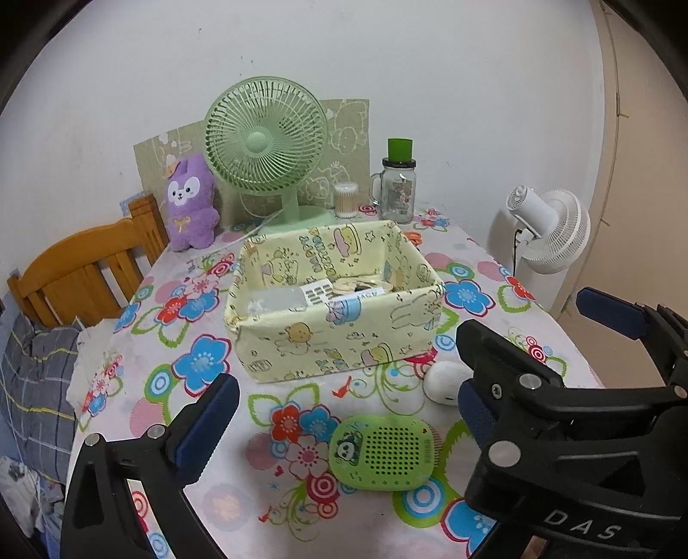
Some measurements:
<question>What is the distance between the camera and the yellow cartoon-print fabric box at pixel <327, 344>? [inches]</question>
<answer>9.3</answer>
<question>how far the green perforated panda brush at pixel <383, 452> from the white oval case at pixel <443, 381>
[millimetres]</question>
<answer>90</answer>
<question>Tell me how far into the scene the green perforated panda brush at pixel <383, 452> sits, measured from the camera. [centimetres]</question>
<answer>20.0</answer>
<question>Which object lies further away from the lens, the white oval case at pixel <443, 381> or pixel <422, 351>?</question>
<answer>pixel <422, 351></answer>
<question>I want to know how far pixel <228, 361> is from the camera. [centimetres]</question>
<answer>29.1</answer>
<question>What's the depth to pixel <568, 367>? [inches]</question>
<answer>9.8</answer>
